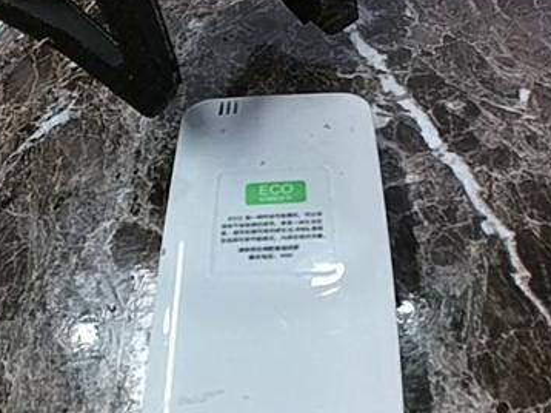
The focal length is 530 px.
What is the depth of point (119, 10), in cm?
11.0
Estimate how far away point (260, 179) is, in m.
0.13
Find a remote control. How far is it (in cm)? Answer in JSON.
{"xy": [274, 308], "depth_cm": 11.4}
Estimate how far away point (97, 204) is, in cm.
16.5
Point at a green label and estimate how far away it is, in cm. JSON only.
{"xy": [277, 193], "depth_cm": 12.9}
